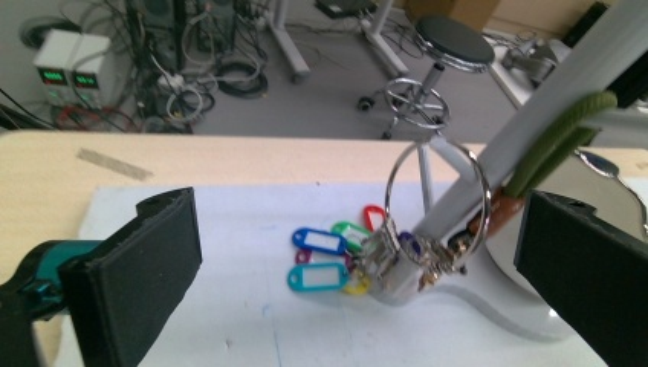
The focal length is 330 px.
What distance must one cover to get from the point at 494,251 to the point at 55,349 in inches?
13.10

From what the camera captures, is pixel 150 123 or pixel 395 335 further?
pixel 150 123

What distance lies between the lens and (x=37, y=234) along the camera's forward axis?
0.253 m

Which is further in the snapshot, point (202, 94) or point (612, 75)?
point (202, 94)

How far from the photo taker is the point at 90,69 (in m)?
1.012

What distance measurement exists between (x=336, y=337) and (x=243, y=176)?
17.5 cm

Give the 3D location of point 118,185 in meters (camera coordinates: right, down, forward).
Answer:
(-0.184, 0.002, 0.295)

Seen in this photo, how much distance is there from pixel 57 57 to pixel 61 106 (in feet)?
0.502

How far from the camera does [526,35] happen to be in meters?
2.696

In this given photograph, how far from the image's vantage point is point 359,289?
27.0cm

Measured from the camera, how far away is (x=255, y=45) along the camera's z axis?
5.221 feet

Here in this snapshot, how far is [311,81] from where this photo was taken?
1547 millimetres

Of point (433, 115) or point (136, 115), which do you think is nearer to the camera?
point (136, 115)

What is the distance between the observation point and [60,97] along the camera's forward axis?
3.433 feet

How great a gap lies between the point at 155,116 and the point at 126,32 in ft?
1.900

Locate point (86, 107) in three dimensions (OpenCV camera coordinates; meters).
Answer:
(-0.784, -0.249, 1.084)

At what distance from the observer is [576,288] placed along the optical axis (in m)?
0.074

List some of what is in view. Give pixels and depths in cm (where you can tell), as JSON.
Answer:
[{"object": "large metal ring", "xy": [436, 205]}, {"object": "tags", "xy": [327, 257], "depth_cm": 28.3}]
